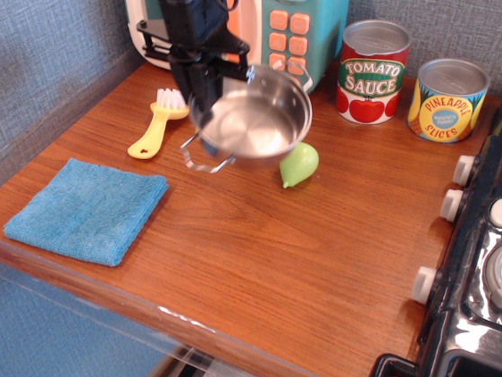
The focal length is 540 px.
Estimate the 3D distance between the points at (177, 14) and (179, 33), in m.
0.01
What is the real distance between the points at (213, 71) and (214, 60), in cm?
0.9
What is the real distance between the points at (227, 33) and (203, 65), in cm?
3.0
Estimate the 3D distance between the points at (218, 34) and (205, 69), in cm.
2.8
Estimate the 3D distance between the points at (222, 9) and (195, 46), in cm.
3.9
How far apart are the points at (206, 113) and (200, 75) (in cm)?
3.9
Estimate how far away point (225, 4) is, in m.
0.41
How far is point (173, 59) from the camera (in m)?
0.42
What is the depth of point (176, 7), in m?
0.38
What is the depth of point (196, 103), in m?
0.46
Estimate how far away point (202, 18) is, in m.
0.40
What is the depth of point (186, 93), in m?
0.44
